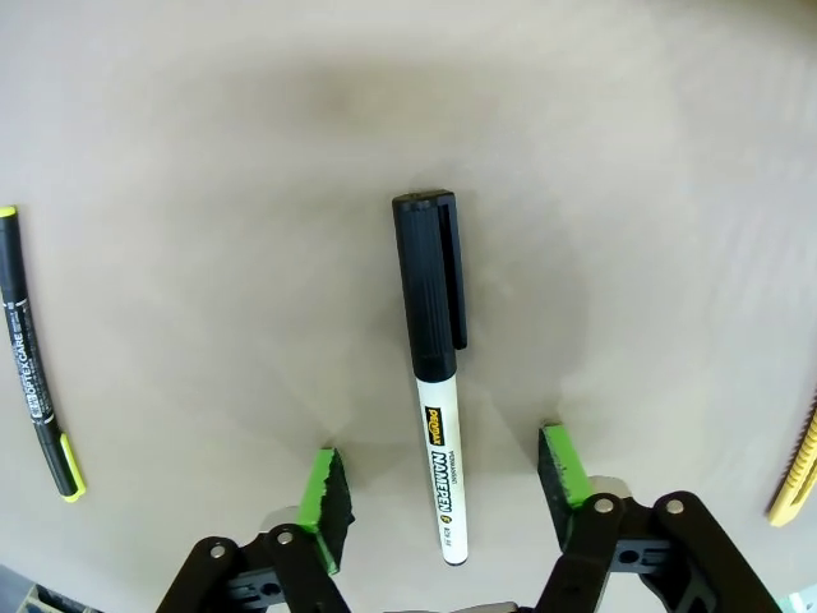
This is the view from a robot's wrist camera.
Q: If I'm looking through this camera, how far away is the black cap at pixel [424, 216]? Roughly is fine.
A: That's 0.11 metres.
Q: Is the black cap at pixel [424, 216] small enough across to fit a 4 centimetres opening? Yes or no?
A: Yes
